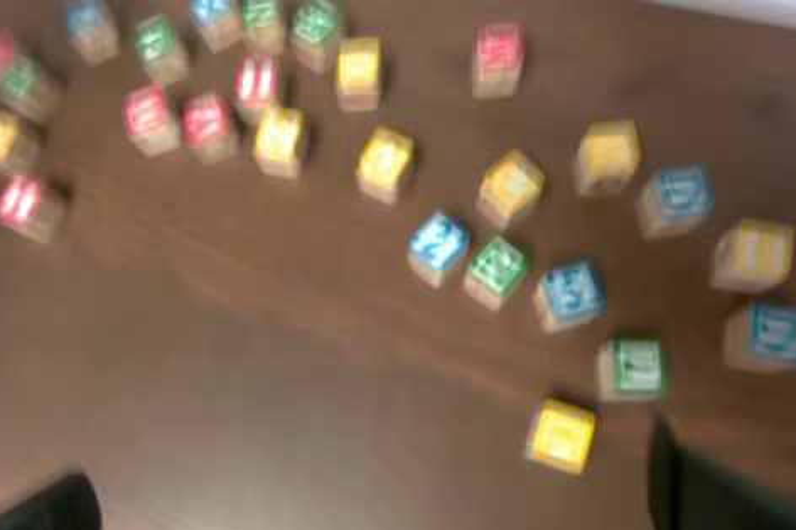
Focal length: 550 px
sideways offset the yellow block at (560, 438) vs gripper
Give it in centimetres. right 12.1 centimetres
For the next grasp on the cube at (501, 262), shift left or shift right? right
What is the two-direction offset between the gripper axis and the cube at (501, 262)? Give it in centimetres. right 9.3 centimetres, down 5.6 centimetres
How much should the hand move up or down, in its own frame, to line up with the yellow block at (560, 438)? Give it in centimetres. down 14.1 centimetres
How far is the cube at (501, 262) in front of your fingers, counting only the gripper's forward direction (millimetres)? around 269 millimetres
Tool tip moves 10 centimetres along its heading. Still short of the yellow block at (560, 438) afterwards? yep
